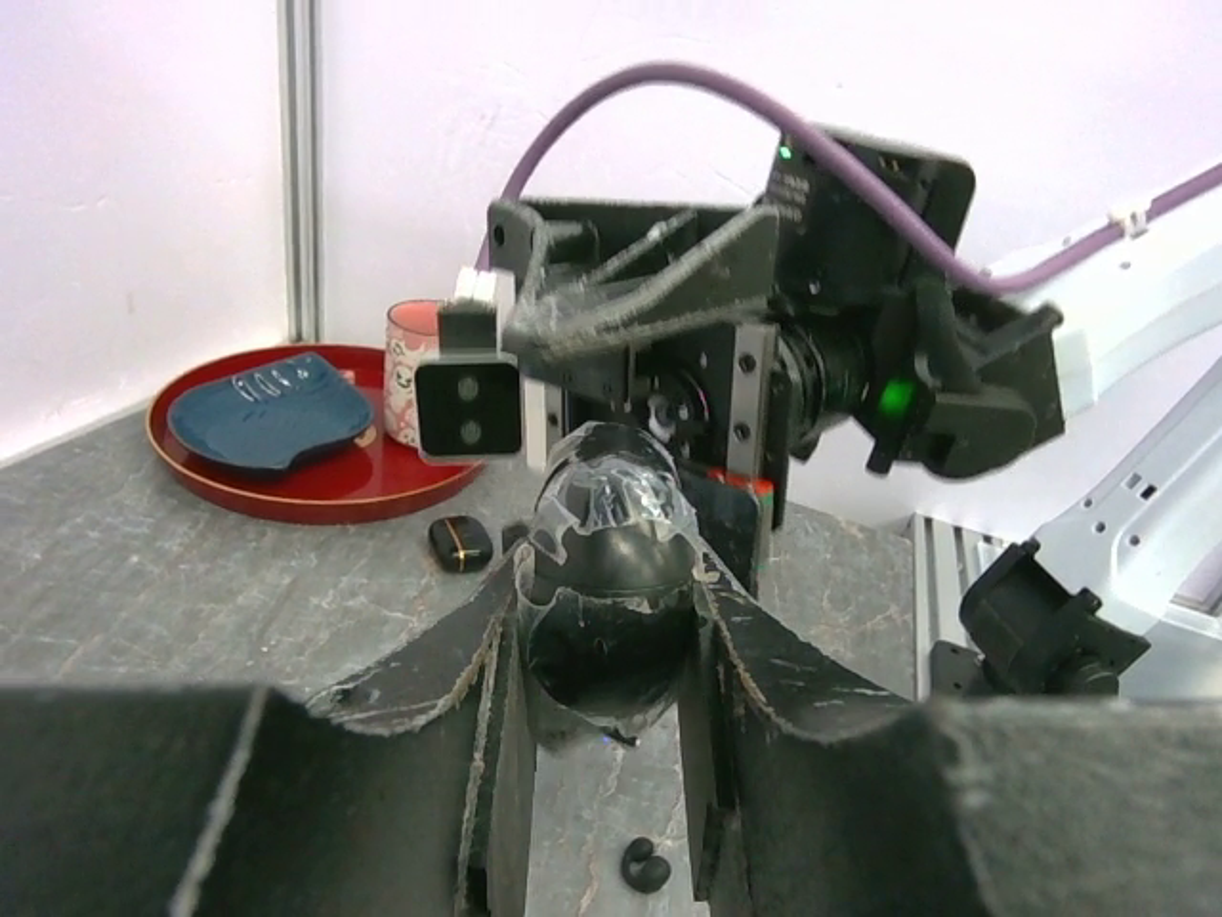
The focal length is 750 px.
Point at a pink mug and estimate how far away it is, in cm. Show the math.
Location: (409, 319)
Edges: (406, 444), (414, 300)
Apparent span = sqrt((414 - 406)**2 + (444 - 300)**2) = 144 px
Real span ~ 13.1 cm
Distance from the camera = focal length * real span / apparent span = 750 * 13.1 / 144 = 68.2 cm
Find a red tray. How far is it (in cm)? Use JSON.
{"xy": [375, 482], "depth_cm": 64.1}
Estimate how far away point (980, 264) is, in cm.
65.2
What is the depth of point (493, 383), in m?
0.294
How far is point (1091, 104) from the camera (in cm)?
58.0
